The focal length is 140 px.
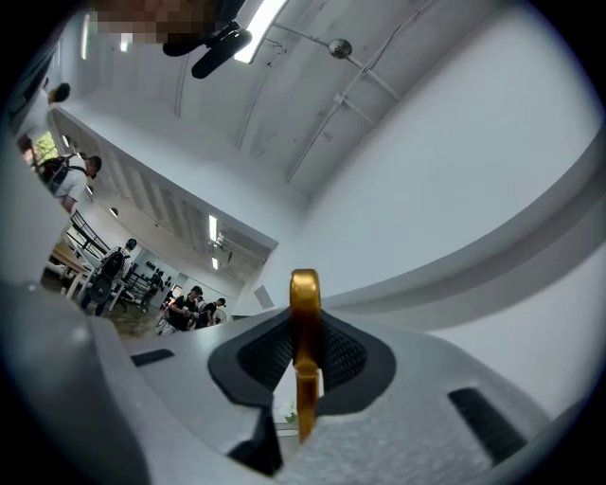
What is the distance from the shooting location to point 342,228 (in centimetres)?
85.0

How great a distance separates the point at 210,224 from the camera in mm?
3078

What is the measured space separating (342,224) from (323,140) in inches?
49.45

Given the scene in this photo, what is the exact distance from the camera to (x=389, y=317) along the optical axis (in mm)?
473

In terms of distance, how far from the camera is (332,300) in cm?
67.7

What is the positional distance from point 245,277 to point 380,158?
6.477 m

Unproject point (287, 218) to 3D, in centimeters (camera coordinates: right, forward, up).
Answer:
(-22.0, 177.7, 24.4)

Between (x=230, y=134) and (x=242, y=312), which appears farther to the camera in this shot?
(x=242, y=312)

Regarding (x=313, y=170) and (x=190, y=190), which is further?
(x=313, y=170)

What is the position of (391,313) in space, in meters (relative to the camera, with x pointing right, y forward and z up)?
(0.346, 0.477, -0.301)

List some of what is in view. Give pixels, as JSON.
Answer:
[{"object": "hanger", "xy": [304, 350]}]

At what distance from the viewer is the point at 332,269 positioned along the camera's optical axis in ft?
2.369

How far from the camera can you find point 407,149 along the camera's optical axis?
1.943 ft

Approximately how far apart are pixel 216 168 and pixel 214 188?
1.230 ft

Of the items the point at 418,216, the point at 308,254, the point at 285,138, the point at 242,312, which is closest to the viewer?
the point at 418,216

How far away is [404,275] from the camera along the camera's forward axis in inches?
14.71

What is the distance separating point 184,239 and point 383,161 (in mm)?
8008

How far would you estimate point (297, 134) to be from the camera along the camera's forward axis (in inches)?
66.63
